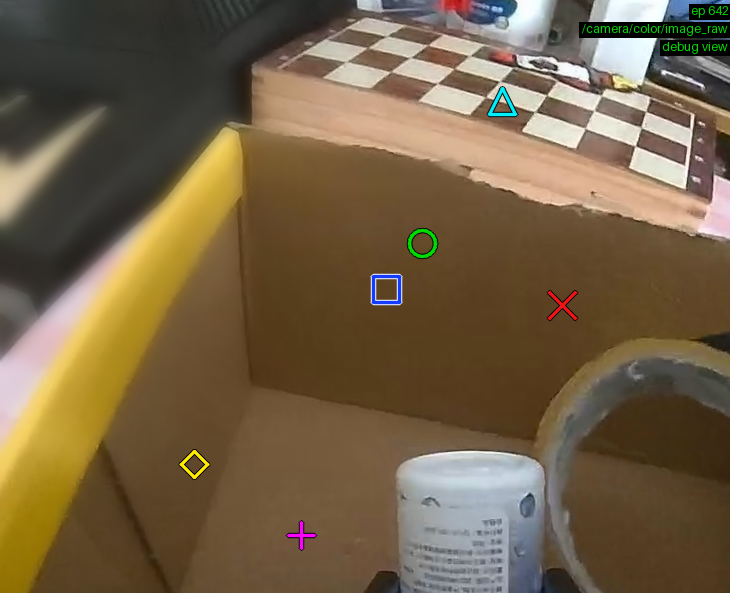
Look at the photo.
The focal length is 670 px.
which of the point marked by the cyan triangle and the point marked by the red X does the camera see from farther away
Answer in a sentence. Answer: When the point marked by the cyan triangle and the point marked by the red X are compared by camera distance, the farther is the point marked by the cyan triangle.
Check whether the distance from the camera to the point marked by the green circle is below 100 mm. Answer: no
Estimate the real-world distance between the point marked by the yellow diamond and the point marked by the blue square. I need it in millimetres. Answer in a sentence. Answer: The segment joining the point marked by the yellow diamond and the point marked by the blue square has a length of 85 mm.
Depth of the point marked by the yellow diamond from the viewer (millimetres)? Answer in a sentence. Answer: The point marked by the yellow diamond is at a depth of 210 mm.
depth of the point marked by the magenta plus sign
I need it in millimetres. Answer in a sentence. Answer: Relative to the camera, the point marked by the magenta plus sign sits at a depth of 225 mm.
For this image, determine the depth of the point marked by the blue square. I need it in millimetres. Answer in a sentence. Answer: Seen from the camera, the point marked by the blue square lies at a depth of 224 mm.
